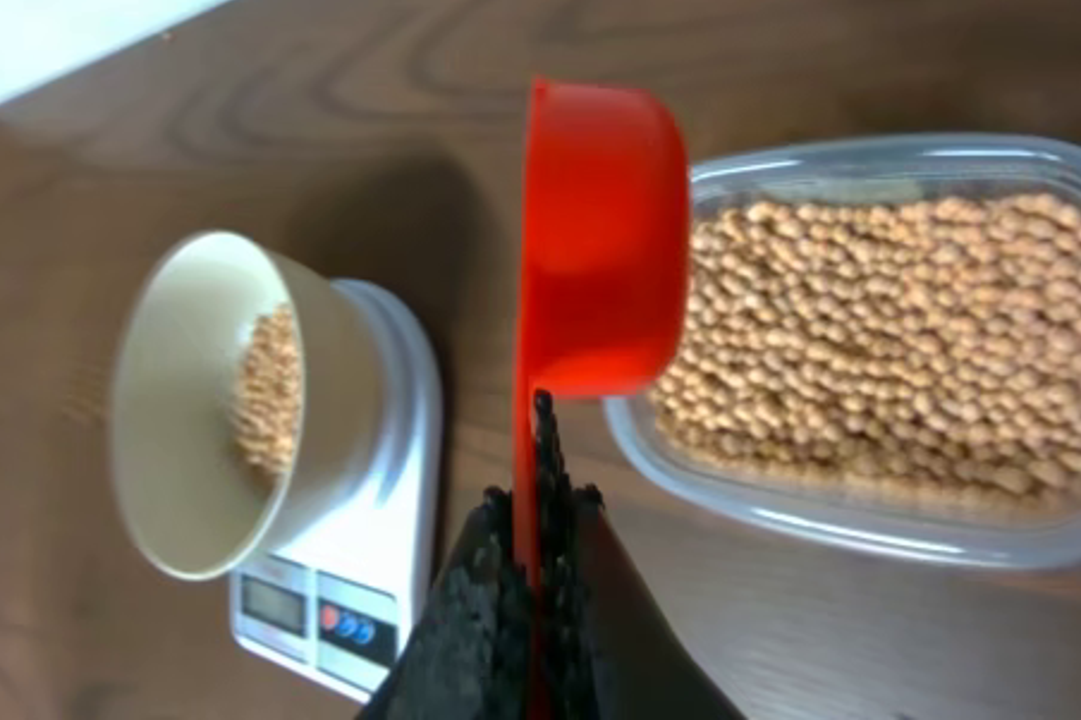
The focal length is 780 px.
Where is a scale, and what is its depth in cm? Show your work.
Position in the image: (326, 592)
Opposite edges: (297, 671), (419, 326)
Size in the image = sqrt((419 - 297)**2 + (671 - 326)**2) = 366 px
True size ~ 20.8 cm
Distance from the camera = focal length * true size / size in the image = 780 * 20.8 / 366 = 44.3 cm
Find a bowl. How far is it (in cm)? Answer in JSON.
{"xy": [204, 508], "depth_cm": 41.9}
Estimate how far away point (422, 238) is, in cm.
44.5
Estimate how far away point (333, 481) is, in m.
0.364
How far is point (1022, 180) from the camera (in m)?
0.218
